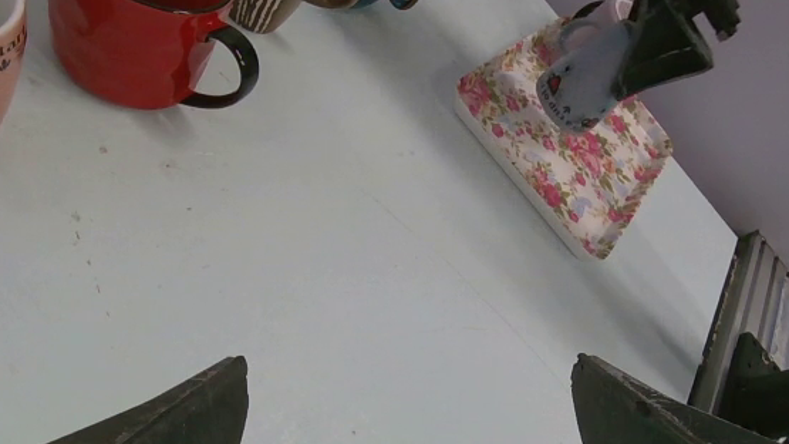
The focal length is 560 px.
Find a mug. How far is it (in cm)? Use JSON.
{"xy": [135, 22], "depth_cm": 27.2}
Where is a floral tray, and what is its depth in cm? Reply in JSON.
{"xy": [587, 181], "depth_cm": 57.3}
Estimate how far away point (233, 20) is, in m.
0.40
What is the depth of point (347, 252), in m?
0.38
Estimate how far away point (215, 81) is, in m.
0.37
